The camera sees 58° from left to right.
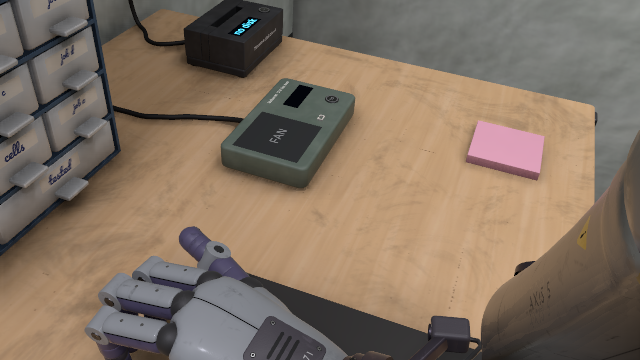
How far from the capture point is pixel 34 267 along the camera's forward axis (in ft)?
1.568

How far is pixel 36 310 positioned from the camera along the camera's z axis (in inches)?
17.51

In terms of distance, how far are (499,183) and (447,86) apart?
20.2cm

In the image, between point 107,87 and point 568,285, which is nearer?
point 568,285

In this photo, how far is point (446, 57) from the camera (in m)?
1.408

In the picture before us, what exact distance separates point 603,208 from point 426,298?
1.063ft

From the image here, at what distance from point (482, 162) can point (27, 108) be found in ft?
1.441

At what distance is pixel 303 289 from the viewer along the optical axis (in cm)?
47.7

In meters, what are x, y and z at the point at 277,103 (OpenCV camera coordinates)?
(-0.047, -0.085, 0.649)

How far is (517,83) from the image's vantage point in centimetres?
138.2

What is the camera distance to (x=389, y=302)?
47.2 centimetres

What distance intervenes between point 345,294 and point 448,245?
114mm

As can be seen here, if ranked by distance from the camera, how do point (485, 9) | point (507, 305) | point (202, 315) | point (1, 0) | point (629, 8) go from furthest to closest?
point (485, 9) > point (629, 8) > point (1, 0) > point (202, 315) > point (507, 305)

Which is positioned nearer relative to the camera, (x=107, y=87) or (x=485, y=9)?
(x=107, y=87)

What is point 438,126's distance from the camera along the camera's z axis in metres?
0.684

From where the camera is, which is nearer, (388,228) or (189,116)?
(388,228)

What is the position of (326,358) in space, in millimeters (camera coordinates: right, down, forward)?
(4, 102, 333)

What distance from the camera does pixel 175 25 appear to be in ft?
2.806

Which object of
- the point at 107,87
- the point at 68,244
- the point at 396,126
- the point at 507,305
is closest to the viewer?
the point at 507,305

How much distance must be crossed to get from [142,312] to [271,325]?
0.082 m

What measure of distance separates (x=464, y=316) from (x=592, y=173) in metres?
0.269

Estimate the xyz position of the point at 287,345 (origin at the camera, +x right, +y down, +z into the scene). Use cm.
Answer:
(-1.8, 9.4, 33.0)

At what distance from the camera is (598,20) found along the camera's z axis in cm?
124.0
